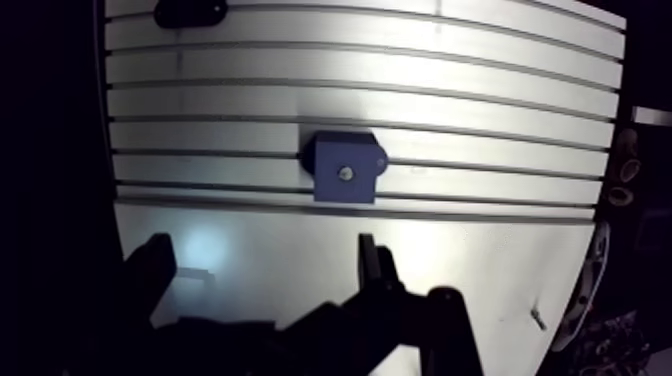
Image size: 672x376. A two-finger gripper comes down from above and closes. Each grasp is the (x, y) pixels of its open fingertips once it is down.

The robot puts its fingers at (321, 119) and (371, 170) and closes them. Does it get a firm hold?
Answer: No

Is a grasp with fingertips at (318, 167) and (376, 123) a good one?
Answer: No

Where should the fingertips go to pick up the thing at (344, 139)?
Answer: [[309, 163], [381, 167]]

